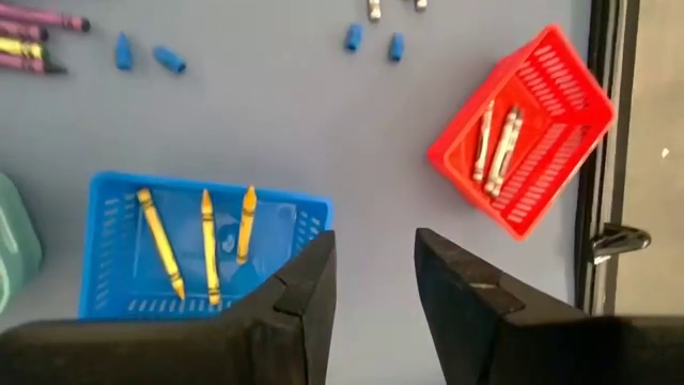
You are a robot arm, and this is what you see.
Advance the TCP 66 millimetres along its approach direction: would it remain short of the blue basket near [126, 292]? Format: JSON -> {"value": true}
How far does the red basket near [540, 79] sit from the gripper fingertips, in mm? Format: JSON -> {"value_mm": 306}
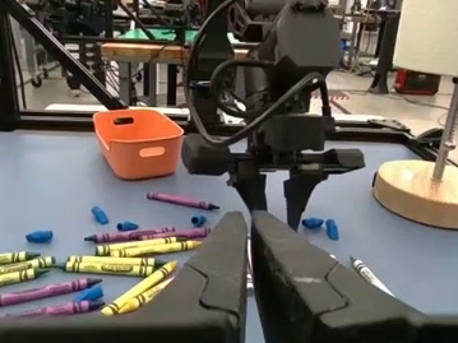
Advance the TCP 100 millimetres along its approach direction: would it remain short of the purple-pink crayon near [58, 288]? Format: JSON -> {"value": true}
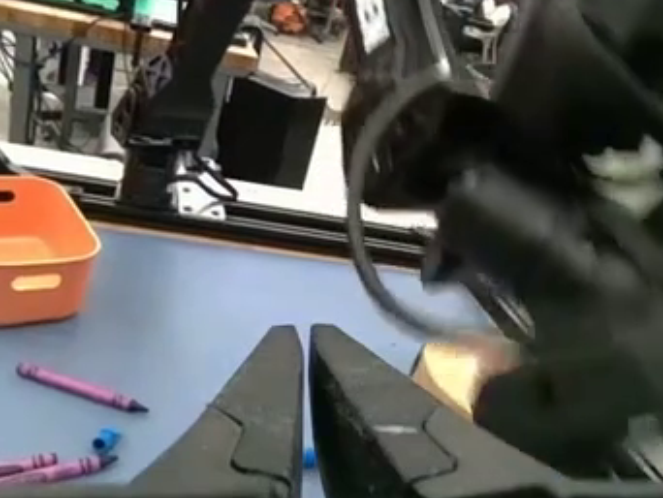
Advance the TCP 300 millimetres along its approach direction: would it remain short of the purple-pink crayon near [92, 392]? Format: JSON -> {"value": false}
